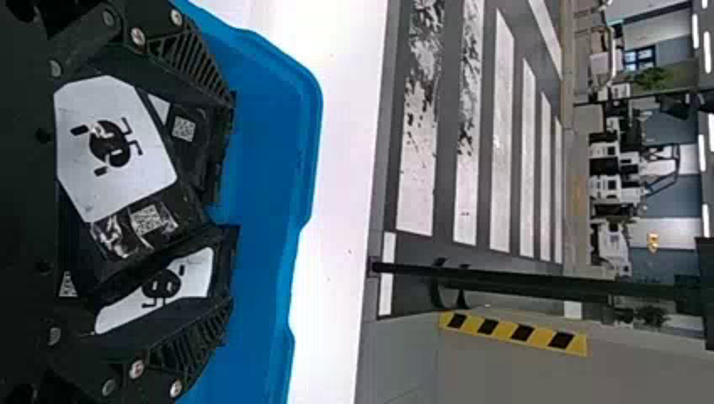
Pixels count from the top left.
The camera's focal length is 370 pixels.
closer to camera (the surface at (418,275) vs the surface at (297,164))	surface at (297,164)
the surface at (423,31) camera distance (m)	2.23
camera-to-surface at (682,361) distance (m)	1.57
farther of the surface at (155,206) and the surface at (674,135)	surface at (674,135)
